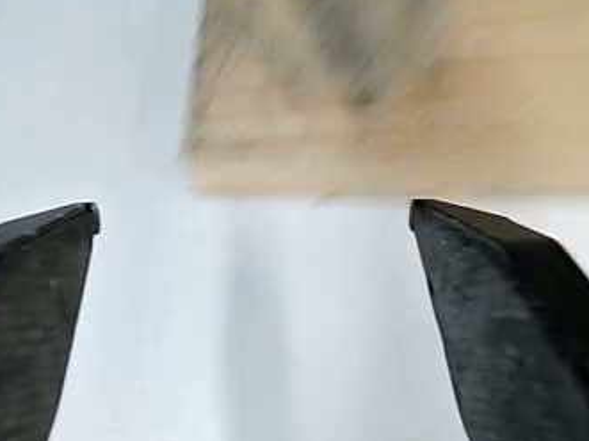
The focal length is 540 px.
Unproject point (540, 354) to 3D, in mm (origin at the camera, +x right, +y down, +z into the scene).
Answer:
(27, 15, 63)

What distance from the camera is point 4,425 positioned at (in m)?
0.065

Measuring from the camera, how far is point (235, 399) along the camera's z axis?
15.0 cm

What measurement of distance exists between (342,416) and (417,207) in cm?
7.0

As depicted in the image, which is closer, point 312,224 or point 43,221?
point 43,221

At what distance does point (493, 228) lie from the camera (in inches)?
3.19

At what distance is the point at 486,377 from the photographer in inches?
3.00

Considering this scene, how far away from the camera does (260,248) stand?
0.531 ft

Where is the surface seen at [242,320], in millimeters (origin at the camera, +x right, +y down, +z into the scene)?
(-15, 29, 156)

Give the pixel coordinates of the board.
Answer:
(556,2)

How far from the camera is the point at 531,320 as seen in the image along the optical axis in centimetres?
6.5

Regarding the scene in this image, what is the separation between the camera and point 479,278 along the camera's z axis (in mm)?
77

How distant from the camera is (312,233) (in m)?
0.162

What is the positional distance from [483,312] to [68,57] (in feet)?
0.570

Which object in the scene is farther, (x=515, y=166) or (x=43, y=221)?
(x=515, y=166)

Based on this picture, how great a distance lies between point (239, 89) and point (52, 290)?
0.105m

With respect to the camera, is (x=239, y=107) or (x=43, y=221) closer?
(x=43, y=221)

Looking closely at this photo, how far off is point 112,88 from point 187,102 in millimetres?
29
